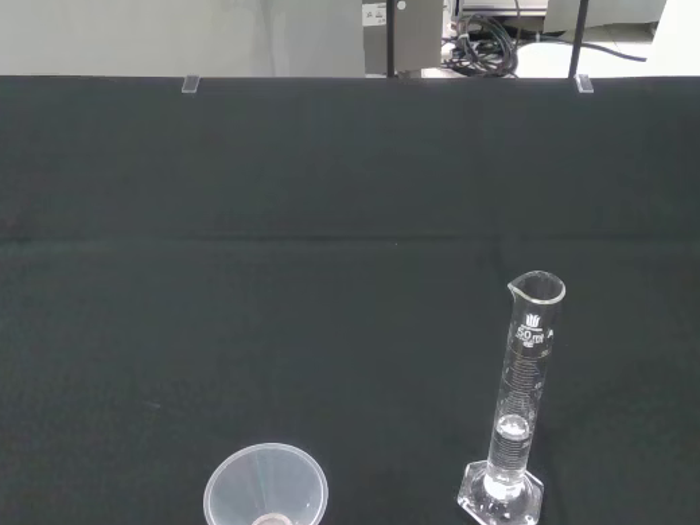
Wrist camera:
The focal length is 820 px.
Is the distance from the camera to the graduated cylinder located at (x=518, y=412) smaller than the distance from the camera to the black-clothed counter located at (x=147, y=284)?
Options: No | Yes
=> Yes
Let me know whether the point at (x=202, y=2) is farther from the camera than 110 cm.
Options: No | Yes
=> Yes
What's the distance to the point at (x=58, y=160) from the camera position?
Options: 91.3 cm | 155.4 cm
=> 91.3 cm
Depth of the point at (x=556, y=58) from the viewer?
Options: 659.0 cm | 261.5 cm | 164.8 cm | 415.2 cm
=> 261.5 cm
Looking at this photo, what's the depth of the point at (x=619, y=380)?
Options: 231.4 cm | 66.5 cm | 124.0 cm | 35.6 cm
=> 66.5 cm
